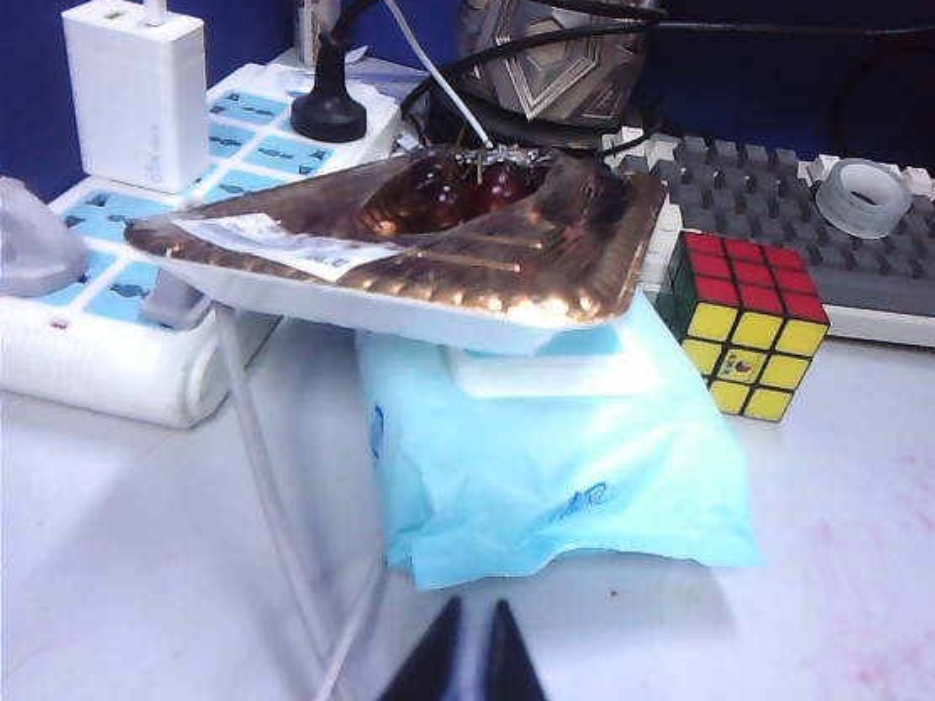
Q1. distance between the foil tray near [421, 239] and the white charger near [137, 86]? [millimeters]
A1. About 157 millimetres, straight-line.

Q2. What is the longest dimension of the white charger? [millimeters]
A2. About 74 millimetres, I think.

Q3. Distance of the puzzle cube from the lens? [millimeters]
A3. I'd estimate 311 millimetres.

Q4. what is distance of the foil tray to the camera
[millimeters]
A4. About 237 millimetres from the camera.

